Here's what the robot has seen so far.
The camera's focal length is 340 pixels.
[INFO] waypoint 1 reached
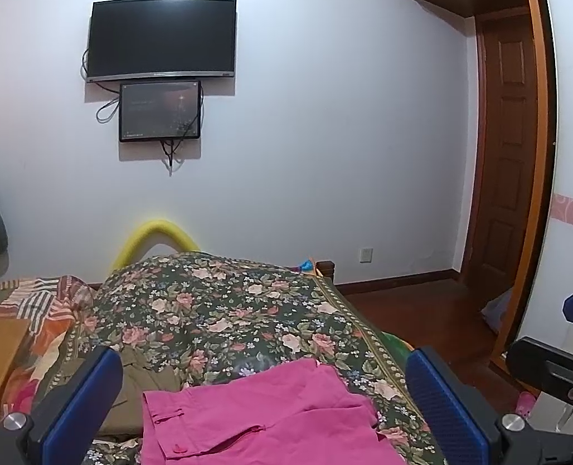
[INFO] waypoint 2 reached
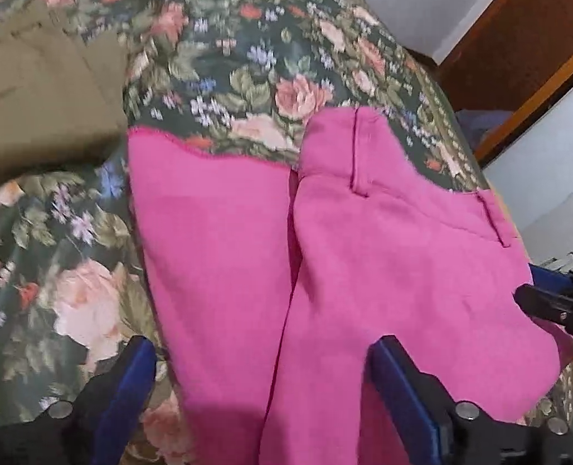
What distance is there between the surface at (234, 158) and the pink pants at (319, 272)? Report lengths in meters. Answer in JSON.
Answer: {"result_m": 0.07}
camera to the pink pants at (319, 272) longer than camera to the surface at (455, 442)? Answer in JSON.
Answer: {"result": true}
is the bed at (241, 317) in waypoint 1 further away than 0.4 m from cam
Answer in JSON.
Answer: {"result": true}
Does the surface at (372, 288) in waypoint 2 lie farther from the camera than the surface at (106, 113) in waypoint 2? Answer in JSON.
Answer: {"result": false}
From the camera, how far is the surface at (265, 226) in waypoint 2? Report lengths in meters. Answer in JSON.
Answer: {"result_m": 0.14}
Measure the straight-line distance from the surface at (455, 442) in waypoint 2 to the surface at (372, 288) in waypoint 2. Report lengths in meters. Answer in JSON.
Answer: {"result_m": 0.07}
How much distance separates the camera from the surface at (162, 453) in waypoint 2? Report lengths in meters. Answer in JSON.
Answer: {"result_m": 0.10}
